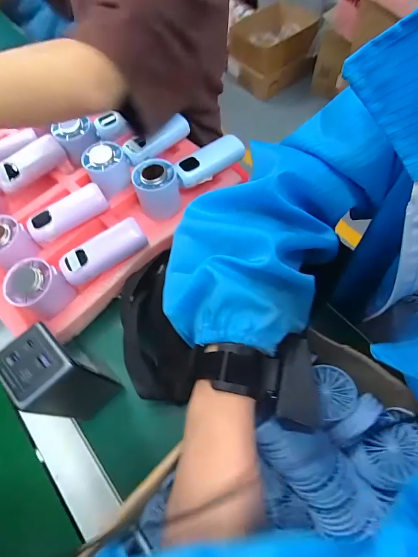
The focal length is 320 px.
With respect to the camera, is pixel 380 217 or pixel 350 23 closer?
pixel 380 217

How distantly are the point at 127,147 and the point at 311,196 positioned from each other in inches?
11.12

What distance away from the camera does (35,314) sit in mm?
363

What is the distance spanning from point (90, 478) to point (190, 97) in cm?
49.7

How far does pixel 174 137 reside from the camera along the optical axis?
1.491 ft

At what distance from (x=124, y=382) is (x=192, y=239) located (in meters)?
0.187

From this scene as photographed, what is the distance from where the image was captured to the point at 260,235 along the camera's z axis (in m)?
0.251

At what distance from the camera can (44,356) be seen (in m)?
0.243

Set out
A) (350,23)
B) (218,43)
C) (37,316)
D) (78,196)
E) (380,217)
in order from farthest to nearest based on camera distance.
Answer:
(350,23)
(218,43)
(78,196)
(37,316)
(380,217)

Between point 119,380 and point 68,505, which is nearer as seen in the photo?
point 68,505

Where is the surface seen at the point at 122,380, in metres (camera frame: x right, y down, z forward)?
(-0.099, 0.116, 0.366)

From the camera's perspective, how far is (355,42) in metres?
1.321

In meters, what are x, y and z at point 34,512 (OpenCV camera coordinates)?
(-0.238, 0.319, 0.440)

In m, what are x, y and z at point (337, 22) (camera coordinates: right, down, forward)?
(0.507, -1.011, 1.273)

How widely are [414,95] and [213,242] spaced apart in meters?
0.165

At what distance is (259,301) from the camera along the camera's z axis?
245 mm

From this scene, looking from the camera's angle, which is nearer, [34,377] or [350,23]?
[34,377]

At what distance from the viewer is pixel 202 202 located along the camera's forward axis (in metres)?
0.303

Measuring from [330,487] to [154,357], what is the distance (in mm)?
194

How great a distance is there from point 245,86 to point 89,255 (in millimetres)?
1696

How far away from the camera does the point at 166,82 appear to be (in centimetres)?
37.2

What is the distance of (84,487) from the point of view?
1.021 ft

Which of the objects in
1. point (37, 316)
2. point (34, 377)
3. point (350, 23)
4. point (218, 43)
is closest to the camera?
point (34, 377)
